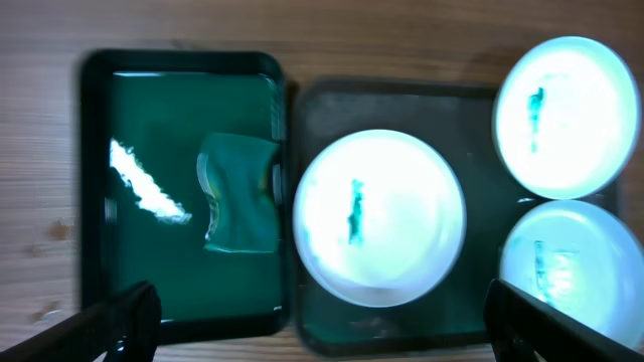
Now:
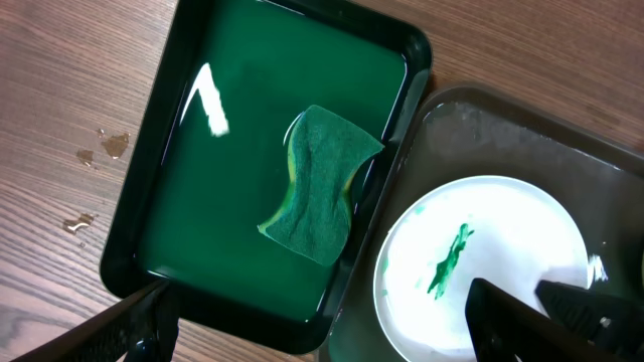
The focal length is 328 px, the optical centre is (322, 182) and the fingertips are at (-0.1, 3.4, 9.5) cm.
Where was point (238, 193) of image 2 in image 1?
[180, 226]
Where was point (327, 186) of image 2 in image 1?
[244, 190]
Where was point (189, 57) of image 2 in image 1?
[98, 136]
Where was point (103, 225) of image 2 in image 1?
[70, 304]
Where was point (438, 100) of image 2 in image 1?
[305, 98]
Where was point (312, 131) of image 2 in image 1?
[218, 153]
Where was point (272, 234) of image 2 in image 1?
[217, 245]
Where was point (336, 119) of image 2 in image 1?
[231, 137]
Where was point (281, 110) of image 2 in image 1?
[188, 148]
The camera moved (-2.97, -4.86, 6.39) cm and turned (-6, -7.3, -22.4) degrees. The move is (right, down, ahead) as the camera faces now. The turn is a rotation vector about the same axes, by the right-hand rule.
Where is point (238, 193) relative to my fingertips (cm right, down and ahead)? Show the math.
Same point in image 1: (180, 226)
Lens distortion: small
Without the rotation = (180, 226) rotated by (6, 7.3, 22.4) degrees = (227, 144)
Disparity in y = 144 - 193 = -49 px
Pixels from centre = 144 - 182 = -38 px
Depth = (focal length · move down - pixels from centre · move ahead) / disparity = (328 · (-4.86) - (-38) · 6.39) / (-49) = (-1594.08 - (-242.82)) / (-49) = -1351.26 / (-49) = 27.6 cm
Right of the camera = (x - centre x) · depth / focal length = (238 - 322) · 27.6 / 328 = -7.1 cm
Down from the camera = (y - centre y) · depth / focal length = (193 - 182) · 27.6 / 328 = 0.9 cm
From the fingertips = (right, down, depth) - fingertips = (-7.1, 0.9, 27.6) - (-0.1, 3.4, 9.5) = (-7.0, -2.5, 18.1) cm
Between the fingers? no
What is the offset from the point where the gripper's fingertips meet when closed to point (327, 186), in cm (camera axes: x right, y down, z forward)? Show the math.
Same point in image 1: (244, 190)
Lens distortion: small
Without the rotation = (244, 190) rotated by (6, 7.3, 22.4) degrees = (295, 135)
Disparity in y = 135 - 186 = -51 px
Pixels from centre = 135 - 182 = -47 px
Depth = (focal length · move down - pixels from centre · move ahead) / disparity = (328 · (-4.86) - (-47) · 6.39) / (-51) = (-1594.08 - (-300.33)) / (-51) = -1293.75 / (-51) = 25.4 cm
Right of the camera = (x - centre x) · depth / focal length = (327 - 322) · 25.4 / 328 = 0.4 cm
Down from the camera = (y - centre y) · depth / focal length = (186 - 182) · 25.4 / 328 = 0.3 cm
From the fingertips = (right, down, depth) - fingertips = (0.4, 0.3, 25.4) - (-0.1, 3.4, 9.5) = (0.5, -3.1, 15.9) cm
Between the fingers? no
